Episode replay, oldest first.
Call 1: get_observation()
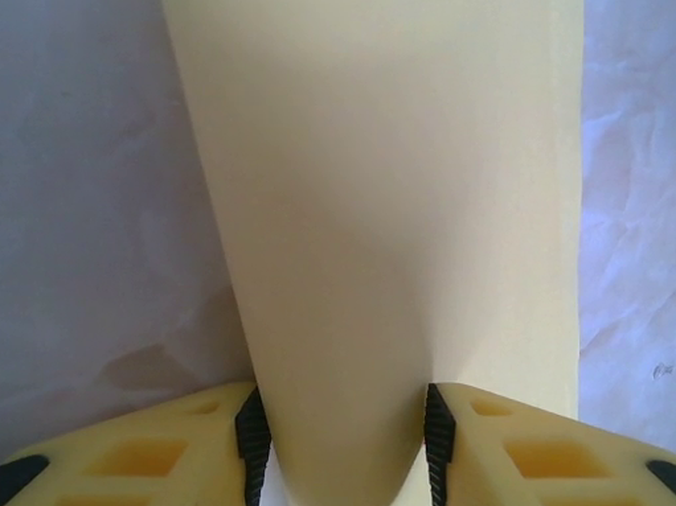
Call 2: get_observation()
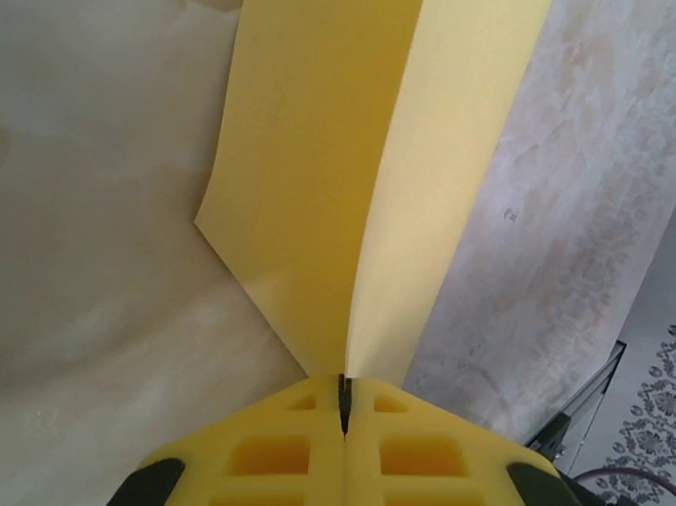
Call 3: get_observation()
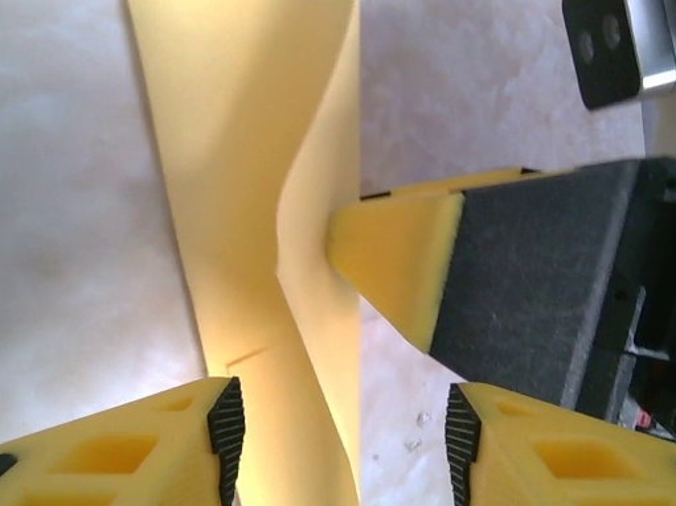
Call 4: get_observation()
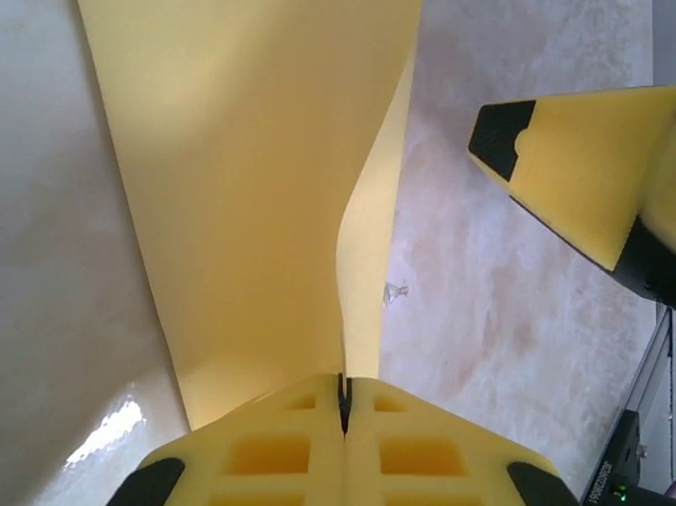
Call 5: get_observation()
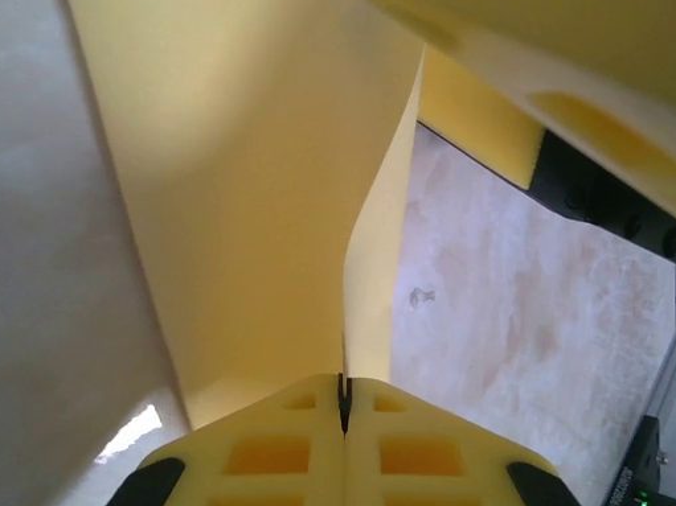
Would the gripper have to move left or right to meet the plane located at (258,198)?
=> Left
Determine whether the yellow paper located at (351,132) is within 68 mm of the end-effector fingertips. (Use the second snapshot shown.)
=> Yes
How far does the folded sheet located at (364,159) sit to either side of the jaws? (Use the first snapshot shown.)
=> 3 mm to the right
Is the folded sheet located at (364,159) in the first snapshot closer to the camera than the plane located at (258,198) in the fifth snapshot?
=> Yes
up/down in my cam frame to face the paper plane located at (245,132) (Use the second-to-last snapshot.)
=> Up
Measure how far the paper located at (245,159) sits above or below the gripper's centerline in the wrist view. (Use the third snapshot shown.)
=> 21 mm up
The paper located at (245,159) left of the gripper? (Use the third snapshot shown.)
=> Yes
